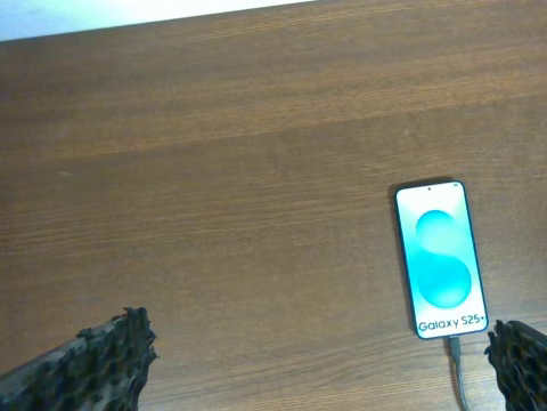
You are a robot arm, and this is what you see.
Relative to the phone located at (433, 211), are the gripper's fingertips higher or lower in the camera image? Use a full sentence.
In the camera image, the gripper's fingertips appear lower than the phone located at (433, 211).
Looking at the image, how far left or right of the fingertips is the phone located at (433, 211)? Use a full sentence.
The lateral move that lines the hand up with the phone located at (433, 211) is 11.2 cm to the right.
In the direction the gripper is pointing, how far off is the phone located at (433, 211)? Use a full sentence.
In the pointing direction, the distance still to close between the jaws and the phone located at (433, 211) is 28.1 cm.
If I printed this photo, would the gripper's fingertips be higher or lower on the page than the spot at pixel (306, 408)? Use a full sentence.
In the photo, the gripper's fingertips appear higher than the spot at pixel (306, 408).
